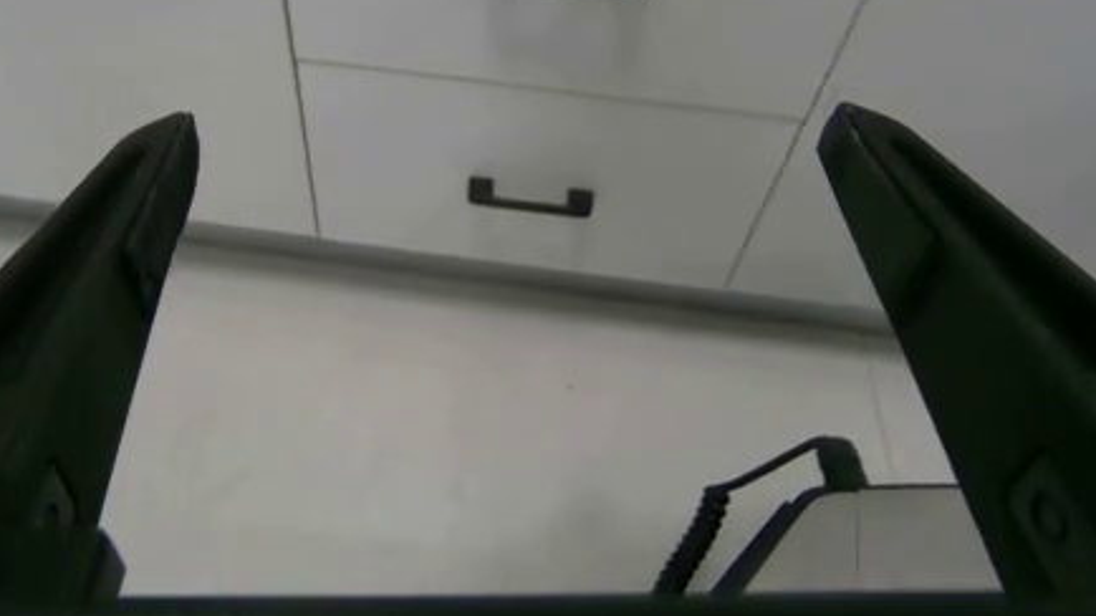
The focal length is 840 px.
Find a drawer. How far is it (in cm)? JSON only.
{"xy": [675, 165], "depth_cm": 64.3}
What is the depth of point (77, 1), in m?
0.611
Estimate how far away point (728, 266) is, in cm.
72.5
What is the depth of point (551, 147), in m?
0.647
